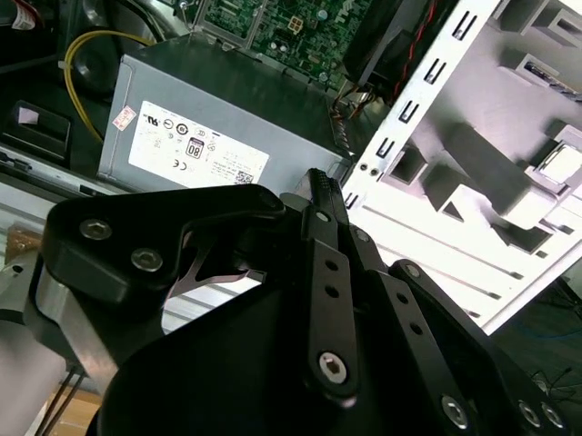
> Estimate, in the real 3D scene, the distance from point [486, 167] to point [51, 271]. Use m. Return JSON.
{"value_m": 0.305}
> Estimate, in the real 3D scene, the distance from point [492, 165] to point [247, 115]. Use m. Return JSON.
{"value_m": 0.202}
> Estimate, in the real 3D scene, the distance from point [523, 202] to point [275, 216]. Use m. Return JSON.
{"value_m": 0.203}
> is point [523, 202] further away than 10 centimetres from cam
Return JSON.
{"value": true}
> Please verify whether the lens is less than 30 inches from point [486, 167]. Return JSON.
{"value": true}
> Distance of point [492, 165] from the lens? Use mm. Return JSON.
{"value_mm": 284}
